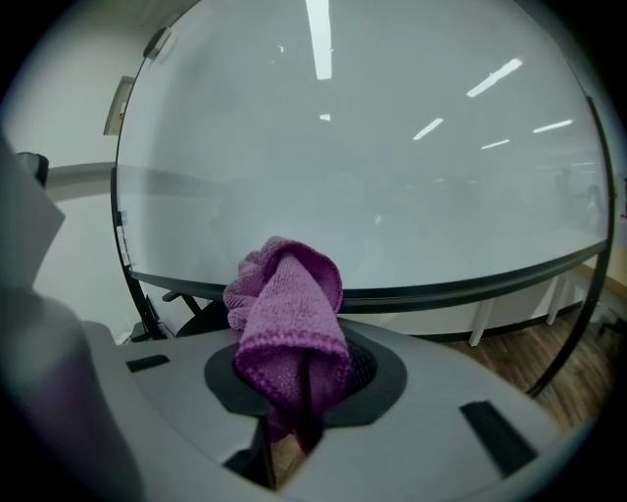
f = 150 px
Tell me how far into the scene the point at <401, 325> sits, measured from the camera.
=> That's 30 inches.
